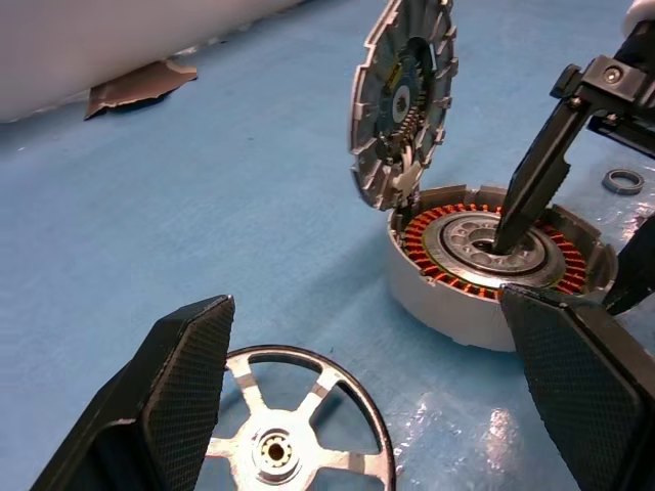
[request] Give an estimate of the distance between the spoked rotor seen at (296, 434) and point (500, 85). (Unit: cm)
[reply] I get 33.4cm.
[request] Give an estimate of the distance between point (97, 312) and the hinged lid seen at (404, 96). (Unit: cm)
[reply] I get 19.5cm.
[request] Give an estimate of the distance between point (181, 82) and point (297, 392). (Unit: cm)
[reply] I get 39.5cm.
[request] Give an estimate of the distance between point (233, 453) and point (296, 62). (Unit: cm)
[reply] I get 39.8cm.
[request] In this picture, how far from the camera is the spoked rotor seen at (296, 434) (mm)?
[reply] Depth: 152mm.
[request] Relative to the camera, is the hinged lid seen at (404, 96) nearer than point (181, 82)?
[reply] yes
